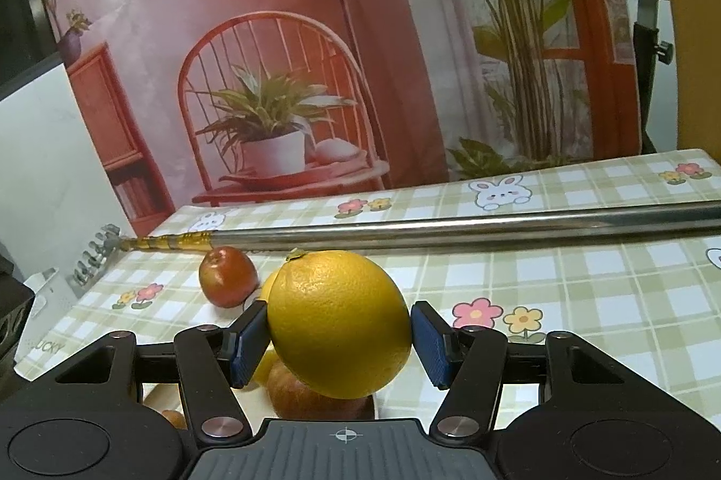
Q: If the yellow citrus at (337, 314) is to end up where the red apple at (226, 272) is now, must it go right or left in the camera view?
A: Left.
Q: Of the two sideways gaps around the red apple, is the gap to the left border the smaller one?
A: Yes.
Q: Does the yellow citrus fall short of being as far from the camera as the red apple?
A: Yes.
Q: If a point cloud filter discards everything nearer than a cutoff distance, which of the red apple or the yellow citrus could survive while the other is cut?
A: The red apple.
